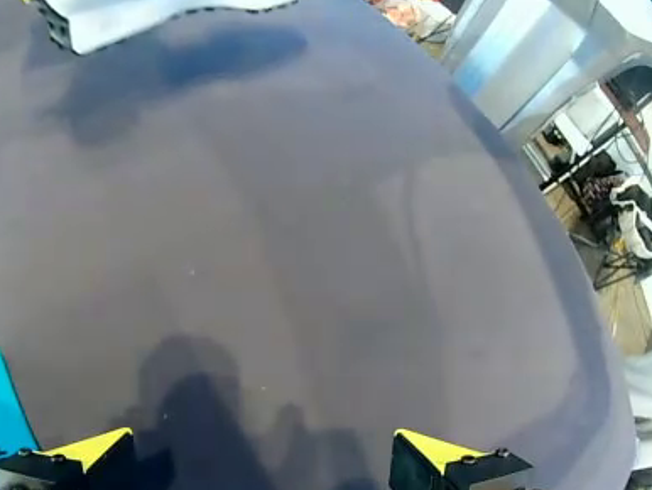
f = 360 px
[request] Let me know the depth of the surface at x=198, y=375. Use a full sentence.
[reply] The depth of the surface at x=198, y=375 is 8.8 in.
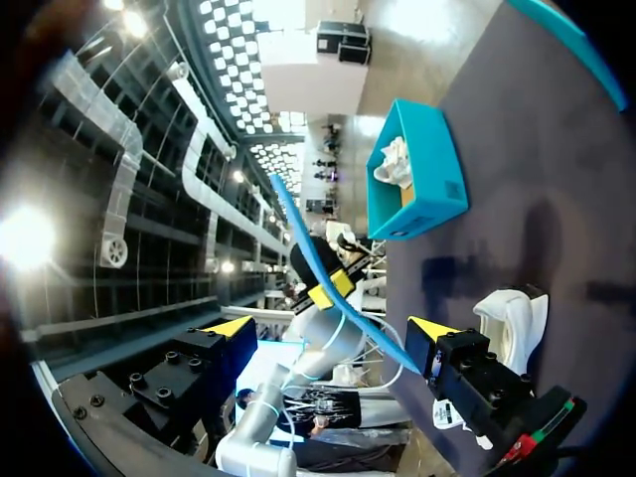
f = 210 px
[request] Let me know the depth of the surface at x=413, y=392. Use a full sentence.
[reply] The depth of the surface at x=413, y=392 is 20.8 in.
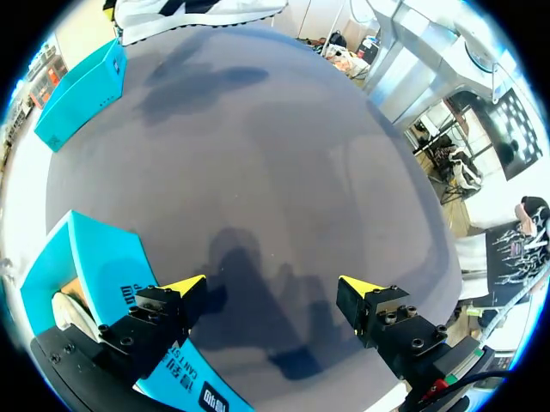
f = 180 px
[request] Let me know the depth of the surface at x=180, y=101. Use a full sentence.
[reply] The depth of the surface at x=180, y=101 is 11.9 in.
